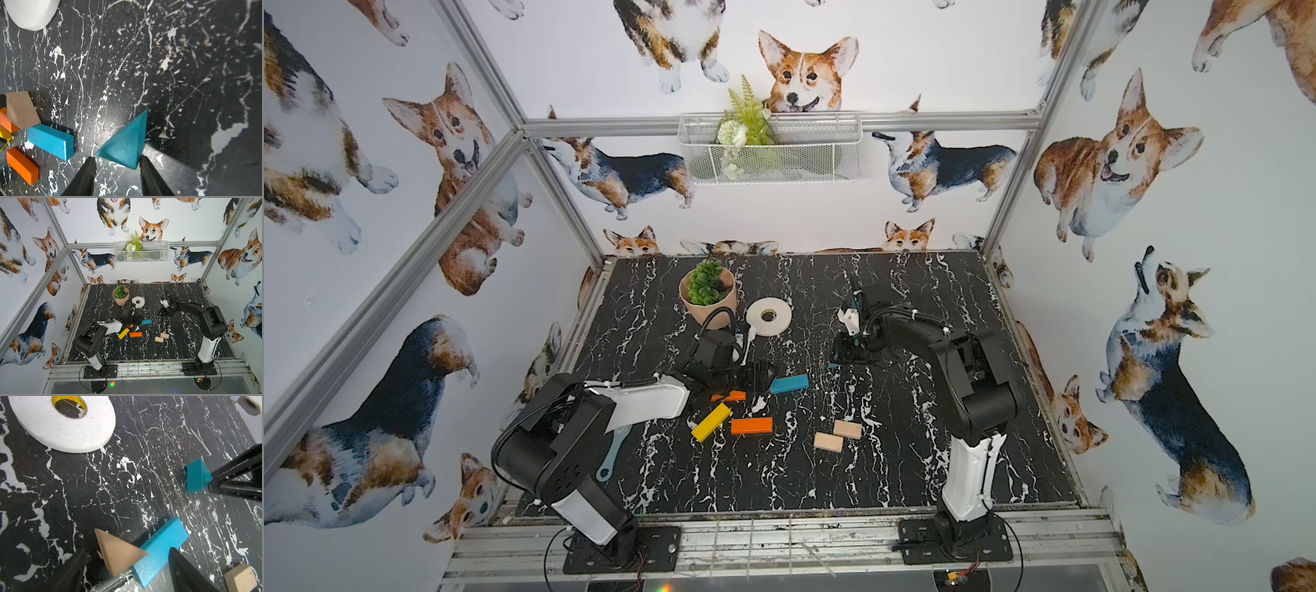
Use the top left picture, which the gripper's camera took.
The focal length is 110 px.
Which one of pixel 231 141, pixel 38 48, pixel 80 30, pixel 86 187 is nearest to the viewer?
pixel 86 187

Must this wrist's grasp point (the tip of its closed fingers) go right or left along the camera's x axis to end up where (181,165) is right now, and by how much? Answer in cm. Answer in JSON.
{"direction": "right", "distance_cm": 5.7}

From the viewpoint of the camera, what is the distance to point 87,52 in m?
0.122

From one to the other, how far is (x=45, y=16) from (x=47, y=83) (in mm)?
81

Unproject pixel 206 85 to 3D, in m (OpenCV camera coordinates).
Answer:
(0.057, -0.009, 0.093)

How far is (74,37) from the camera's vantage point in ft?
0.411

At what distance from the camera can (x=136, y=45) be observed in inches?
4.12

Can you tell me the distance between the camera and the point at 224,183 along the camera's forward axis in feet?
0.320

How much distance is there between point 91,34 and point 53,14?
0.204ft

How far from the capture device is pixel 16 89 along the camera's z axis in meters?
0.181

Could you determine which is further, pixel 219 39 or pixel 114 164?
pixel 114 164

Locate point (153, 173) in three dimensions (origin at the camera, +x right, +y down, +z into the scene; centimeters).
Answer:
(1.4, 4.5, 7.3)

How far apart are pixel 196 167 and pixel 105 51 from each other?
0.437ft

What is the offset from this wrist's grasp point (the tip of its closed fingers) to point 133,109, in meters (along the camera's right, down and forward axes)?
(0.013, -0.041, 0.020)

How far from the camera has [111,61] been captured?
114mm

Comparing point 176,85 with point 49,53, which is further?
point 49,53

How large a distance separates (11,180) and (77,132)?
29.8cm

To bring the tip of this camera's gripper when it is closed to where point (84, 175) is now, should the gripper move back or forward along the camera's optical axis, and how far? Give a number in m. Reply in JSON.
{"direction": "back", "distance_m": 0.025}

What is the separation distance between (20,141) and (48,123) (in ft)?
0.384

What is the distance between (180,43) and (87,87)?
0.339 feet

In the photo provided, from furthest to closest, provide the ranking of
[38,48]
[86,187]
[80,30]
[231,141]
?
[38,48] > [80,30] > [231,141] > [86,187]

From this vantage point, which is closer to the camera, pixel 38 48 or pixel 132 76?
pixel 132 76

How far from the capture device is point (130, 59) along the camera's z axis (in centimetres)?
10.8

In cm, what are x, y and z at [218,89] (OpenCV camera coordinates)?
(6.4, -0.6, 9.1)

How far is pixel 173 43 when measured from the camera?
9.5 cm

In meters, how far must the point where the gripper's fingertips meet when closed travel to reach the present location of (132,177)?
0.046

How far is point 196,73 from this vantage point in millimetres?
94
